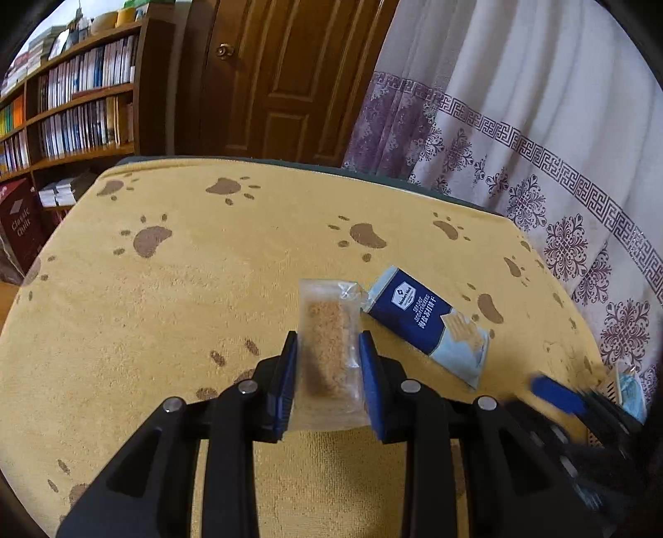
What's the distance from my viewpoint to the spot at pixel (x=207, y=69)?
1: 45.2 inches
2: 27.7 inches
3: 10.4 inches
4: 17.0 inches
2

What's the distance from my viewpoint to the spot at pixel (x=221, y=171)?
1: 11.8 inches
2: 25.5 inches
1

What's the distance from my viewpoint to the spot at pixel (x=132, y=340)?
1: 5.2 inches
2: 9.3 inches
1

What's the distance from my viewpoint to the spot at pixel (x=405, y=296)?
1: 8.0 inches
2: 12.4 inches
1

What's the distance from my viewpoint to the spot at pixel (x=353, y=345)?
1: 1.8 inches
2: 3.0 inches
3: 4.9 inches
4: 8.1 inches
3

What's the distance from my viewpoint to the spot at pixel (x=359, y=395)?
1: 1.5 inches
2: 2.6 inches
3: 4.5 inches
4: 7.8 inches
3

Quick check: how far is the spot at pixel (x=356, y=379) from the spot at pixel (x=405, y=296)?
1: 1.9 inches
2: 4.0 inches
2

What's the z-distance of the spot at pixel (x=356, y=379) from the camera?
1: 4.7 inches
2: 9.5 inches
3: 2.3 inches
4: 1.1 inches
1

